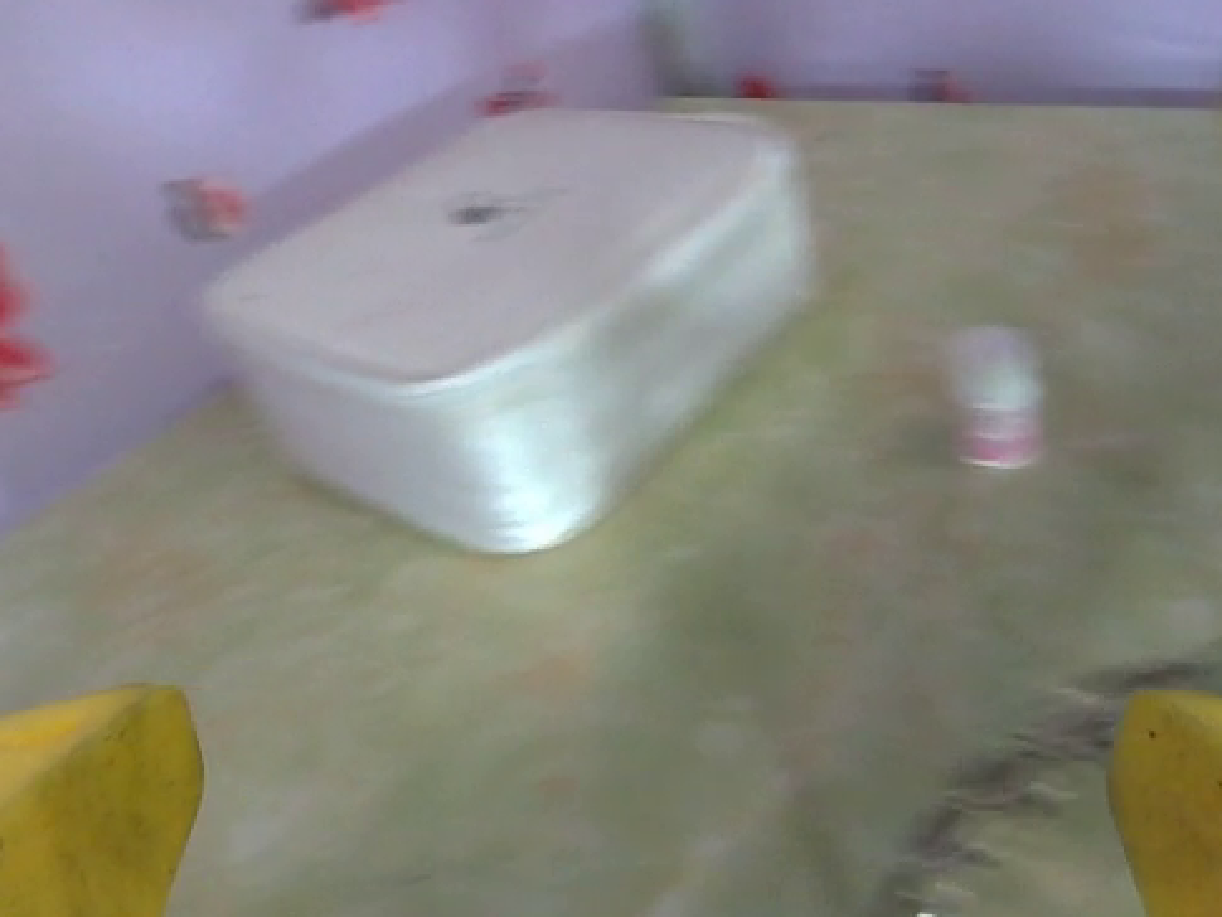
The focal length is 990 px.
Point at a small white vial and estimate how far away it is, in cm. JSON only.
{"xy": [996, 366], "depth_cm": 37.0}
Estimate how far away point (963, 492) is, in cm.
38.6
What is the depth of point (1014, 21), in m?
0.706
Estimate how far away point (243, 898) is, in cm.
31.5
